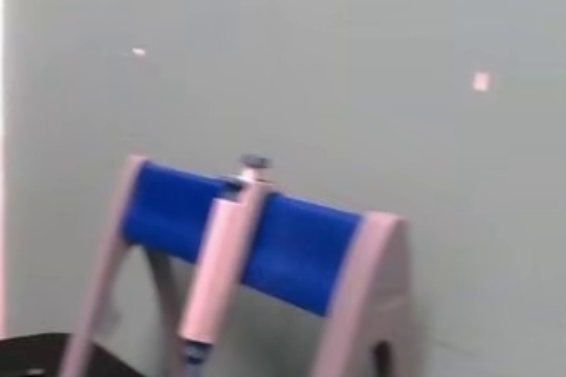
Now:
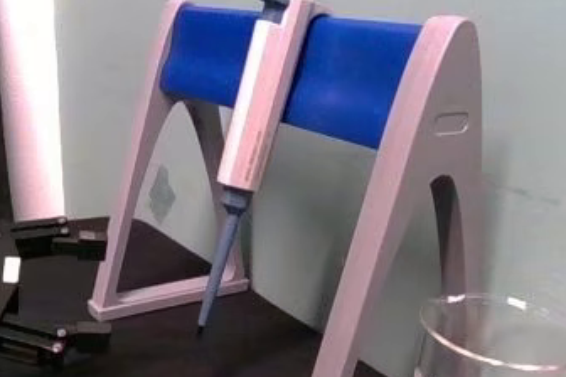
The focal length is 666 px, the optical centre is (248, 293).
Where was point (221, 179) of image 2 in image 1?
[184, 331]
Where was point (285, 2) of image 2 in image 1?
[245, 185]
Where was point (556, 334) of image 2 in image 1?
out of view
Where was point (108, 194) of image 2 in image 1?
[52, 308]
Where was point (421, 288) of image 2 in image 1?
out of view
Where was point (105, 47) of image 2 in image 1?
[54, 172]
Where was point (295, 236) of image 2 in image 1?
[241, 365]
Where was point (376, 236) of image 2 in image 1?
out of view
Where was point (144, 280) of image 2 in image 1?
out of view
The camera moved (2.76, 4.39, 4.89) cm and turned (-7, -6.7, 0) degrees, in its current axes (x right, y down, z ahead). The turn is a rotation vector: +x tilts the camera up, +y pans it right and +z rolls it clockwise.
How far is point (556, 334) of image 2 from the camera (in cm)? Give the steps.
Same point in image 1: out of view, so can't triangulate
Estimated depth: about 38.2 cm
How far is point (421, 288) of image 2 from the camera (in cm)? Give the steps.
Same point in image 1: out of view, so can't triangulate
Estimated depth: about 50.3 cm
